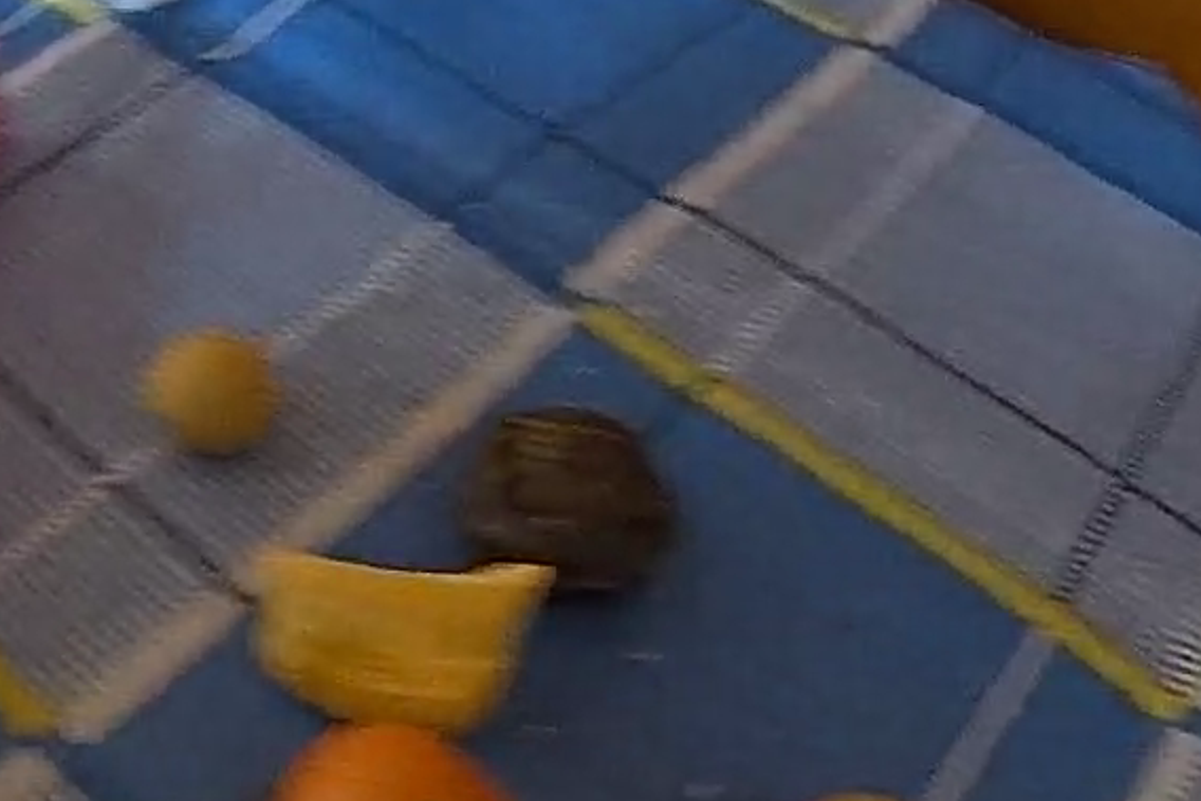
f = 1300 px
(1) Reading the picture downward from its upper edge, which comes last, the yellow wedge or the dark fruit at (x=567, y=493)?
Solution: the yellow wedge
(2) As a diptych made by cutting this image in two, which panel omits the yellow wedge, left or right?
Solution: right
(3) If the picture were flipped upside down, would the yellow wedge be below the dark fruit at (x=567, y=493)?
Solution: no
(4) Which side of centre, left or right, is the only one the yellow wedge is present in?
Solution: left
